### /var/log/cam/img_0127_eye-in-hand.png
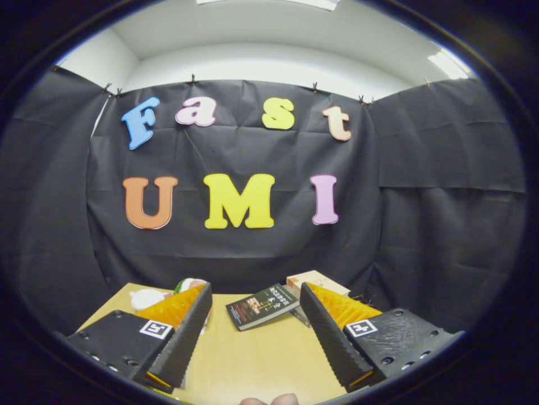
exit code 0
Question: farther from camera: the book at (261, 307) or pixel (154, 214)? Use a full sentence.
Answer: Of the book at (261, 307) and pixel (154, 214), the camera is farther from pixel (154, 214).

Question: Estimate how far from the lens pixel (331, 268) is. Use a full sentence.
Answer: In camera coordinates, pixel (331, 268) has a depth of 98 cm.

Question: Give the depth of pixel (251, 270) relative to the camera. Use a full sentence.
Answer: The estimated depth of pixel (251, 270) from the camera is 88 cm.

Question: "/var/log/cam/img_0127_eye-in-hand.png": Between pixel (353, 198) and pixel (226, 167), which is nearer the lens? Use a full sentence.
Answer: Of pixel (226, 167) and pixel (353, 198), the lower depth value goes to pixel (226, 167).

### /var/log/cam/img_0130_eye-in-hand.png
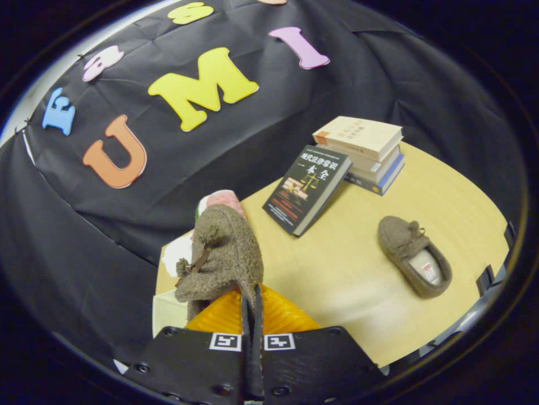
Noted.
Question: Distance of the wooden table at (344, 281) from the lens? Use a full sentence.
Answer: The distance between the lens and the wooden table at (344, 281) is 33 cm.

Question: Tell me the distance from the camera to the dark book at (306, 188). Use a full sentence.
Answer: From the lens, the dark book at (306, 188) is about 49 cm away.

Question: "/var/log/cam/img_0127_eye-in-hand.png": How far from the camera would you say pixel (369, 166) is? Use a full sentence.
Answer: The estimated depth of pixel (369, 166) from the camera is 105 cm.

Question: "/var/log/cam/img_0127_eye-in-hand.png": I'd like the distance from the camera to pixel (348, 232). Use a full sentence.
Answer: Along the camera's viewing axis, pixel (348, 232) is 101 cm out.

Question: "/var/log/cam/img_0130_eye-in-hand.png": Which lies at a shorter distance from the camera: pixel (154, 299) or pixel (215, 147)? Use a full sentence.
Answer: Between pixel (154, 299) and pixel (215, 147), the lens is nearest to pixel (154, 299).

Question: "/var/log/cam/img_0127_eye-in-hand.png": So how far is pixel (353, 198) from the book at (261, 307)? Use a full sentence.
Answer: The estimated distance from the book at (261, 307) to pixel (353, 198) is 85 cm.

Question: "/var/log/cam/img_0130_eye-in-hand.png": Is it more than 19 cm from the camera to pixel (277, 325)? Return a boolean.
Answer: False

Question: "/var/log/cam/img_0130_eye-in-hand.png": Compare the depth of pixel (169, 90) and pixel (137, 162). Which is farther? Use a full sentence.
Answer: Between pixel (169, 90) and pixel (137, 162), the more distant from the lens is pixel (137, 162).

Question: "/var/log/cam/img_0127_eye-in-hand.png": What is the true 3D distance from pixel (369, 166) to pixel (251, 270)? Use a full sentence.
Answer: From pixel (369, 166) to pixel (251, 270) it is 103 cm.

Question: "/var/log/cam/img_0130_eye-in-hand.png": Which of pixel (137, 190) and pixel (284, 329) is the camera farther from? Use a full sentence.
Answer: For pixel (137, 190) versus pixel (284, 329), the deeper object is pixel (137, 190).

